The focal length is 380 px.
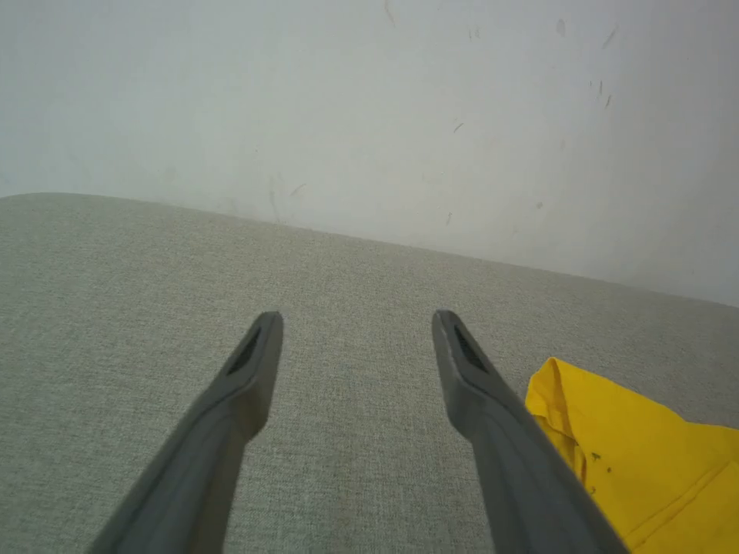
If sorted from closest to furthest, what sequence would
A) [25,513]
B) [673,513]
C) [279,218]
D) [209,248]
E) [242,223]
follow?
1. [25,513]
2. [673,513]
3. [209,248]
4. [242,223]
5. [279,218]

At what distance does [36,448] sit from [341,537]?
0.496ft

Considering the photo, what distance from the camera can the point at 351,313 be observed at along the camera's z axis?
0.988 feet

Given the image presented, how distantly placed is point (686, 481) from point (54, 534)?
0.313 m

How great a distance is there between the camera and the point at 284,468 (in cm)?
19.0

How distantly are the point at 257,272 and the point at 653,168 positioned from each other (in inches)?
21.99

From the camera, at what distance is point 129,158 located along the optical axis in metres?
0.533

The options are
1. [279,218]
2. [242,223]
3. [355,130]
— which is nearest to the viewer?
[242,223]

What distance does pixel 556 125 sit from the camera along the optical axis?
0.494 m

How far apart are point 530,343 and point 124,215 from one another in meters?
0.412

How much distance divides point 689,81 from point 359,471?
0.602 metres

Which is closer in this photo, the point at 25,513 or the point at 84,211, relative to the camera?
the point at 25,513

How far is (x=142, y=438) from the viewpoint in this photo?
190 millimetres

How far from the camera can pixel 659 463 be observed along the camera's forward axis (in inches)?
8.28

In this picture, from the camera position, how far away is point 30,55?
0.453 metres

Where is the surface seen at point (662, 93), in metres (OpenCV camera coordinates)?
(0.378, -0.237, 0.467)

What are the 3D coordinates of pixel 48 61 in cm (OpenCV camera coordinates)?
(-41.1, -27.5, 45.8)

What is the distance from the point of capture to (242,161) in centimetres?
53.2

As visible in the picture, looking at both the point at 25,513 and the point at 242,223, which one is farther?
the point at 242,223

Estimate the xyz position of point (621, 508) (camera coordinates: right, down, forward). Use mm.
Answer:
(130, 120, 192)

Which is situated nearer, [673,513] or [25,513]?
[25,513]

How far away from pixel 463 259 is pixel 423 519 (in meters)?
0.283

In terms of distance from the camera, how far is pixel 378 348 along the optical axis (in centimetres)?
27.2
